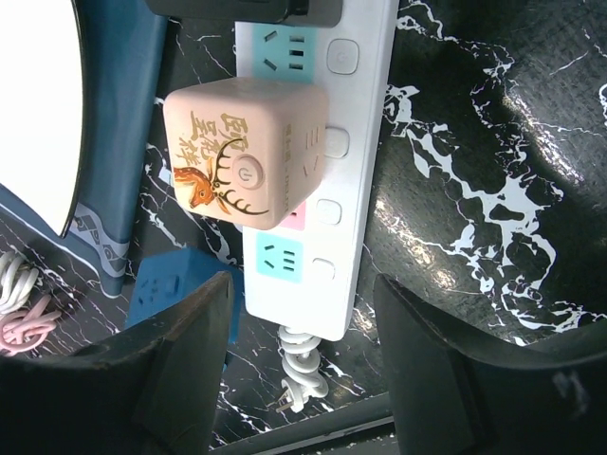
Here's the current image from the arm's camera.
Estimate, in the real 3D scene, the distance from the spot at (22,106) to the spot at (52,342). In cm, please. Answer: About 36.4 centimeters, straight-line.
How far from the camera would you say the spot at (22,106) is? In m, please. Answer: The camera is 0.288 meters from the spot at (22,106).
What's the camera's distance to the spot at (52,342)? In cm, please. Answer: Around 51.4 centimeters.
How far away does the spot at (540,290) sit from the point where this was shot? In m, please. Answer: About 0.225 meters.
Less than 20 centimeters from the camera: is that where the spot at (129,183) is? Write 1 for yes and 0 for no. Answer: 0
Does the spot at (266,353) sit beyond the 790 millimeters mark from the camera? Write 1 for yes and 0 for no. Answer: 0
